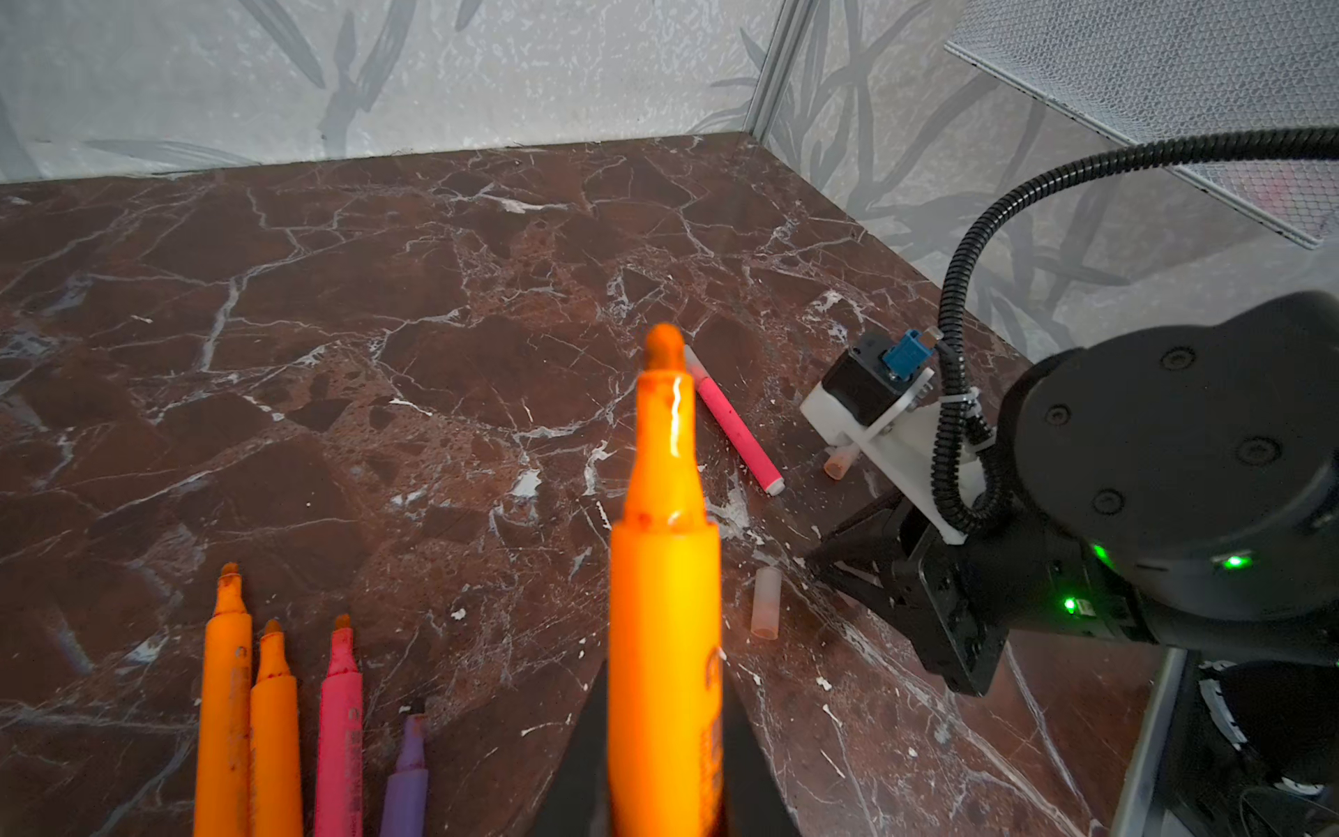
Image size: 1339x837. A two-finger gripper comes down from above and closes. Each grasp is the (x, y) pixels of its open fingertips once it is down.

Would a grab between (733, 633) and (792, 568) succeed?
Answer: No

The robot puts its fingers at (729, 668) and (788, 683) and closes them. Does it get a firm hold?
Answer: No

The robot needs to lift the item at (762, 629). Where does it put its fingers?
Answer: [[758, 659], [770, 555]]

